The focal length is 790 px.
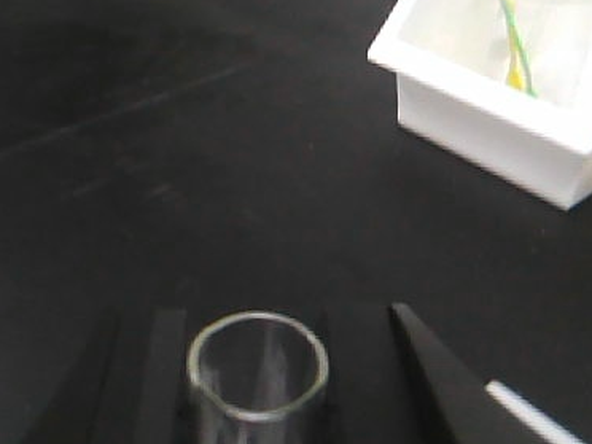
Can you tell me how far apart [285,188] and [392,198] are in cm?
7.0

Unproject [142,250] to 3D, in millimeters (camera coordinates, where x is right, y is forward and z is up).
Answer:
(-90, 458, -17)

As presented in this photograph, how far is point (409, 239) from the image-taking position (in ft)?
1.574

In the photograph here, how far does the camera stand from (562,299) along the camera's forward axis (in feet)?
1.453

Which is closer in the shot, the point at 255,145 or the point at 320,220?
the point at 320,220

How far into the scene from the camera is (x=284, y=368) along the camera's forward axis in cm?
10.0

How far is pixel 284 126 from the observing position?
58.8cm

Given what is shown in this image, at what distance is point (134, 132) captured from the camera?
1.863 ft

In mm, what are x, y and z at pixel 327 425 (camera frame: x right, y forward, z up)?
(3, 91, -23)

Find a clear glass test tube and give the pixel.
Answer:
[255,435]

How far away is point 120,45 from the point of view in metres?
0.696

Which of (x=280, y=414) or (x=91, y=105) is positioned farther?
(x=91, y=105)

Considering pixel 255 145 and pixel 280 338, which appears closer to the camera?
pixel 280 338

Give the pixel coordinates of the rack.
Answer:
(538, 422)

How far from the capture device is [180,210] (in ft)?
1.613

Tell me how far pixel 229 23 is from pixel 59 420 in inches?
27.56

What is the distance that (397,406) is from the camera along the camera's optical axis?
0.092 metres

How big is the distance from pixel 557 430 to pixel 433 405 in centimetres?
30.8

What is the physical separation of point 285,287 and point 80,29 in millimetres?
405
